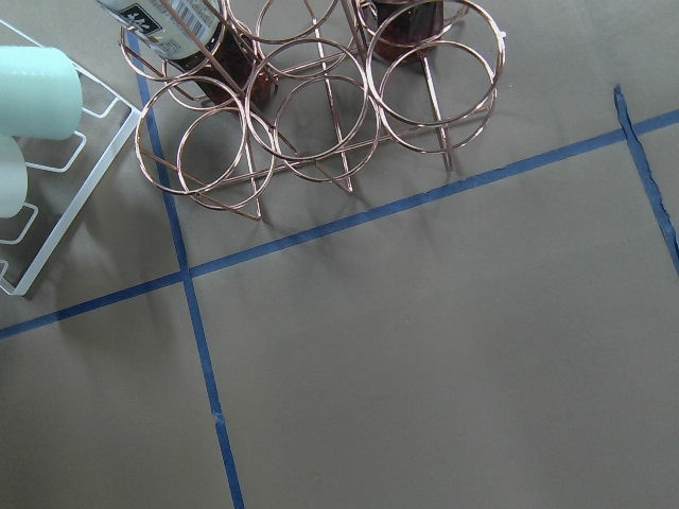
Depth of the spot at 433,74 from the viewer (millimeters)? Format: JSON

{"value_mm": 429}

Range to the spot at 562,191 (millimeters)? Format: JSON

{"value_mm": 396}

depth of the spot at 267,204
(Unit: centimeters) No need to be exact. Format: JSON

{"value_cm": 45}

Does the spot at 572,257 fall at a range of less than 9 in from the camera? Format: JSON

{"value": false}

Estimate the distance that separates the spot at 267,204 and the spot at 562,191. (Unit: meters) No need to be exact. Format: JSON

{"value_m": 0.25}

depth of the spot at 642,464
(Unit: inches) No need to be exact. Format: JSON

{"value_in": 14}

